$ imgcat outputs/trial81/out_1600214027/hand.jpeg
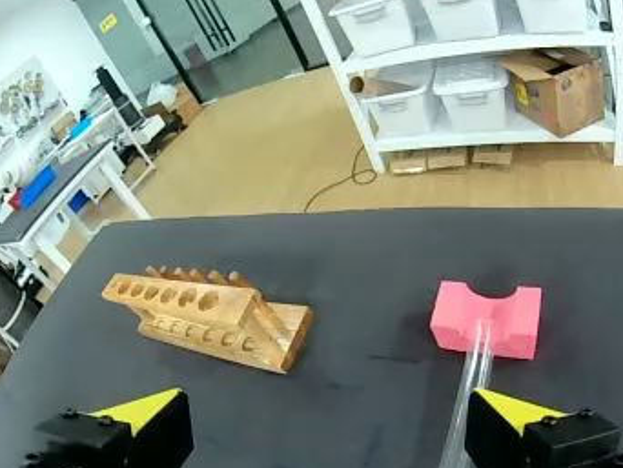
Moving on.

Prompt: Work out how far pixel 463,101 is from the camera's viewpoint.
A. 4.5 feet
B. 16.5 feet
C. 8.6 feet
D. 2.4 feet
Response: A. 4.5 feet

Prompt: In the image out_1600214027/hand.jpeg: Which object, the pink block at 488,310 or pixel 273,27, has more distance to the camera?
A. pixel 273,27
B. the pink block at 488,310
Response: A. pixel 273,27

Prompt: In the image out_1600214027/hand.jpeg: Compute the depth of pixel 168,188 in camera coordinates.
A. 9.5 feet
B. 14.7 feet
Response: A. 9.5 feet

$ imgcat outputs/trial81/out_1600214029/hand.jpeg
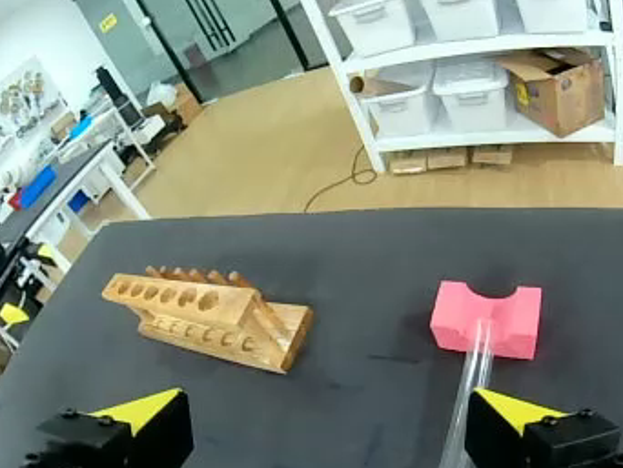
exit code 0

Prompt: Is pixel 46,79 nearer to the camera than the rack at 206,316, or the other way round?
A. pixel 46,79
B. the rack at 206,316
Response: B. the rack at 206,316

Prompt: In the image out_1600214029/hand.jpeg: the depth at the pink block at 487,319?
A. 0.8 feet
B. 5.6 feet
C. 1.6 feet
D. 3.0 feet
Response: A. 0.8 feet

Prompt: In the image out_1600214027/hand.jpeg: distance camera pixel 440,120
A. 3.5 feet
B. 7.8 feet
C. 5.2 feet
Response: C. 5.2 feet

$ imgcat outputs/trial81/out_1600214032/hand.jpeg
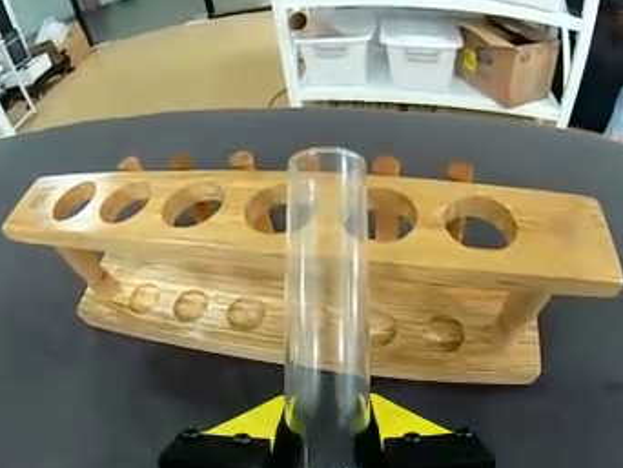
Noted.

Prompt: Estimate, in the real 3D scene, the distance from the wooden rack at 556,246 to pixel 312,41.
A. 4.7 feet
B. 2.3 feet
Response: A. 4.7 feet

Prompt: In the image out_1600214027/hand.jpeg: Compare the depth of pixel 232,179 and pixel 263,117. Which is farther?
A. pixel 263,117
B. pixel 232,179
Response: A. pixel 263,117

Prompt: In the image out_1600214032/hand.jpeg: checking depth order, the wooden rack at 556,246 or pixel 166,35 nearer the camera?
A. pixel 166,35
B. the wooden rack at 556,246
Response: B. the wooden rack at 556,246

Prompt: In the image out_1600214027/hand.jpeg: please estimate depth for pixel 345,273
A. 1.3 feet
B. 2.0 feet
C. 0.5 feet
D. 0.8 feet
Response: A. 1.3 feet

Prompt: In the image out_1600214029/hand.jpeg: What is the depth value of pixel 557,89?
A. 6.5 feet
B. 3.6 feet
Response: B. 3.6 feet

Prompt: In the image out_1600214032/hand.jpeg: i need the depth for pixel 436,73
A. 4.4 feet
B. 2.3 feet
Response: A. 4.4 feet

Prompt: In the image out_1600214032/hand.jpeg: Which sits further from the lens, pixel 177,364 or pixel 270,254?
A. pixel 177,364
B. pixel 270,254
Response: A. pixel 177,364

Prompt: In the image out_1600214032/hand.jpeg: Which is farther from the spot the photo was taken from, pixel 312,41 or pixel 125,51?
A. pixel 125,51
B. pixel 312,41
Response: A. pixel 125,51

